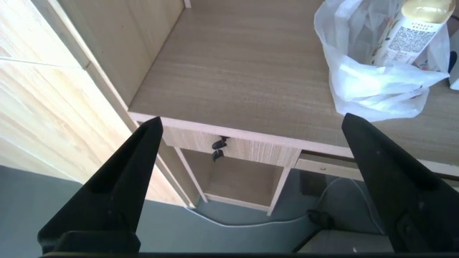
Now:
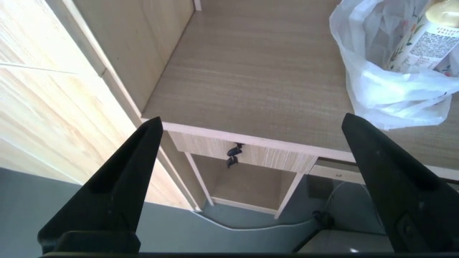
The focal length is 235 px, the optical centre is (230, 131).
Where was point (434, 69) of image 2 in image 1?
[412, 63]
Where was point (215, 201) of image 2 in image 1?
[208, 198]
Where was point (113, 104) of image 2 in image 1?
[99, 97]
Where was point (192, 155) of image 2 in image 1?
[181, 149]
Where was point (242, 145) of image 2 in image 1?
[227, 139]
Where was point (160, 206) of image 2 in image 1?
[153, 202]
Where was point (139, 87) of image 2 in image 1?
[125, 81]
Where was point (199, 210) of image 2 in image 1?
[193, 206]
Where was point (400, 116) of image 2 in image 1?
[377, 109]
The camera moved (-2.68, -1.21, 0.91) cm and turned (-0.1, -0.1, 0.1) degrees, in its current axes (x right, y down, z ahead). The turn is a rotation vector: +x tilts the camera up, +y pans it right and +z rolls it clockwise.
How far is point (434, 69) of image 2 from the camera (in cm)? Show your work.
Match in image 1: (412, 63)
Lens distortion: small
Without the rotation = (412, 63) rotated by (0.1, 0.1, -0.1) degrees = (413, 62)
Parallax in x = 413 − 434 = -21 px
Pixels from centre = 413 − 230 = 183 px
Depth = (focal length × move right − pixels from centre × move ahead) ÷ parallax = (235 × (-2.68) − 183 × 0.91) ÷ (-21) = (-629.8 − 166.53) ÷ (-21) = -796.33 ÷ (-21) = 37.9 cm
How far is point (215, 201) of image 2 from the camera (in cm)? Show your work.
Match in image 1: (208, 198)
Lens distortion: small
Without the rotation = (208, 198) rotated by (0.1, 0.1, -0.1) degrees = (209, 198)
Parallax in x = 209 − 215 = -6 px, too small to triangulate
Depth ≈ 96.6 cm
